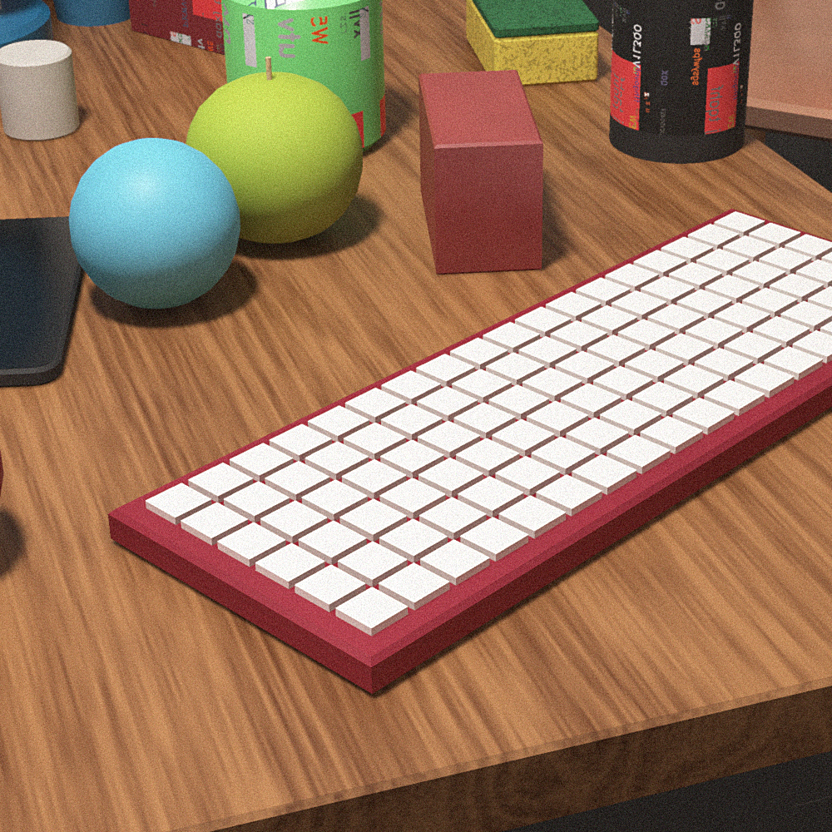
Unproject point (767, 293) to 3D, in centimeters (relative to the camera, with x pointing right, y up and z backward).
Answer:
(14.5, 5.1, -80.2)

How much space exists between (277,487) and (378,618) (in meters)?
0.09

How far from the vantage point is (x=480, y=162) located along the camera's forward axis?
839mm

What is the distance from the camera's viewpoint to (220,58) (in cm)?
113.2

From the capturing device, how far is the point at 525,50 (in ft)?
3.50

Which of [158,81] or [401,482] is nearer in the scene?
[401,482]

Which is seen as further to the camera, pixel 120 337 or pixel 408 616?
pixel 120 337

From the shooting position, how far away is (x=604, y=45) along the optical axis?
113.9 cm

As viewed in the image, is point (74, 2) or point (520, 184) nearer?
point (520, 184)

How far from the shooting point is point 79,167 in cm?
98.6

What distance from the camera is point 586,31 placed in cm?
106.8

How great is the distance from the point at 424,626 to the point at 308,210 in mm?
307

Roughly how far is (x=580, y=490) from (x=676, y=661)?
8.2cm

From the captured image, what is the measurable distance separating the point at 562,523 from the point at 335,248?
10.88 inches

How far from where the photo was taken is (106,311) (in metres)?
0.84

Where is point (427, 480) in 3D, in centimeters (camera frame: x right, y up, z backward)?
(0.4, -2.2, -67.8)

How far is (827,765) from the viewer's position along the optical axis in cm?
165.5
